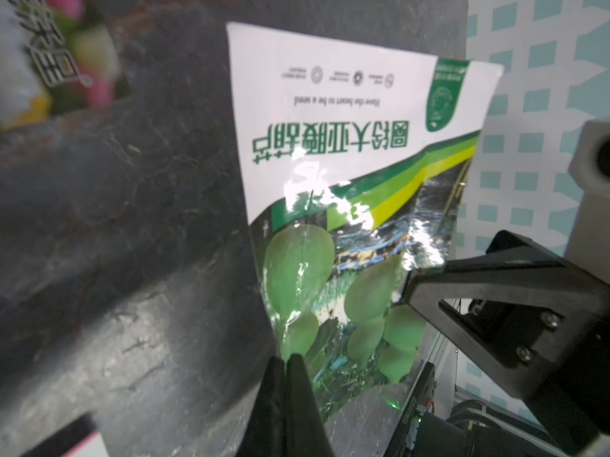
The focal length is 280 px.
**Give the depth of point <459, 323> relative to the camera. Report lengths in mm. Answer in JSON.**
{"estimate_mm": 169}

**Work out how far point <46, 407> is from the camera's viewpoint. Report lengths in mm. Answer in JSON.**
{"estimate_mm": 85}

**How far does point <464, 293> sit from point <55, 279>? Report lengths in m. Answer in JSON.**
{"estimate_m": 0.179}

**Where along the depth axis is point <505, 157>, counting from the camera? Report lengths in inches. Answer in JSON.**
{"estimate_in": 20.3}

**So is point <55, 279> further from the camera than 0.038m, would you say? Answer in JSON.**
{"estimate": true}

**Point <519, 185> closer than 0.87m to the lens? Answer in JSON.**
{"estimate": true}

